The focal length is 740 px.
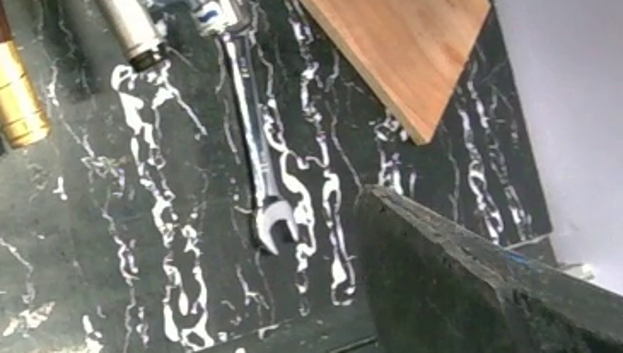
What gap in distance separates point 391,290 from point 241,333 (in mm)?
461

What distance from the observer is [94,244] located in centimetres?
49.8

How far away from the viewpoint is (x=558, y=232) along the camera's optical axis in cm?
93.6

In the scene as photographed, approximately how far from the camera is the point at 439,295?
115 millimetres

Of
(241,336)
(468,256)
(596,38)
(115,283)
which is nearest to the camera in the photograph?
(468,256)

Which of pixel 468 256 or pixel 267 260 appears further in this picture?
pixel 267 260

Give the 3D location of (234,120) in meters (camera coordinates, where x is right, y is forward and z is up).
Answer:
(-0.063, 0.604, 0.046)

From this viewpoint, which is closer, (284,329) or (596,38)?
(284,329)

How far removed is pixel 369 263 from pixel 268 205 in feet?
1.530

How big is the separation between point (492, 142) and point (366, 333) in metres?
0.289

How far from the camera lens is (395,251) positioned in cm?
13.3

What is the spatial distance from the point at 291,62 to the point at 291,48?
13 mm

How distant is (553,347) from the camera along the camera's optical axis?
0.087 metres

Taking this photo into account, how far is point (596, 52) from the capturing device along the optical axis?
0.890m

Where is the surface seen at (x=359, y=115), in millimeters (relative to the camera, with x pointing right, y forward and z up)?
(41, 712, 58)

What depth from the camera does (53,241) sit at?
1.561ft

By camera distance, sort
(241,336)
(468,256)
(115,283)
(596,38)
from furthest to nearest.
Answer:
(596,38) > (241,336) > (115,283) > (468,256)

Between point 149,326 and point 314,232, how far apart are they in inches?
7.19

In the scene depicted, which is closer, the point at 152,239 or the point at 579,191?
the point at 152,239

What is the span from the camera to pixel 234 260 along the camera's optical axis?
58.5cm

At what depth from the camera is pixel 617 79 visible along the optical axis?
88.2cm

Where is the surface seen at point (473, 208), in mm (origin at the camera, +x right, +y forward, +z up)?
(160, 820, -31)

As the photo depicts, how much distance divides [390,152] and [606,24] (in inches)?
12.48
